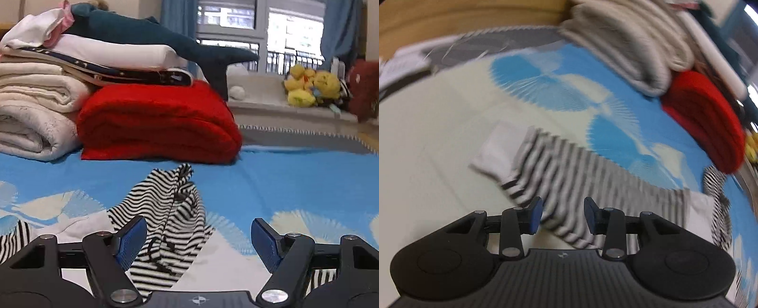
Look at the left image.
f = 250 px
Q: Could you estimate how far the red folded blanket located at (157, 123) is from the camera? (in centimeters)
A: About 82.1 cm
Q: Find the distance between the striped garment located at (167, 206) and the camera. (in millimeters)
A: About 600 mm
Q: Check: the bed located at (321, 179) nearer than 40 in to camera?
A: Yes
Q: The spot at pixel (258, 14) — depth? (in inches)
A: About 75.7 in
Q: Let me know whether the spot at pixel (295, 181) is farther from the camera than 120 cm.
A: No
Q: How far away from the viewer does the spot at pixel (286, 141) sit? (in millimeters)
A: About 1145 mm
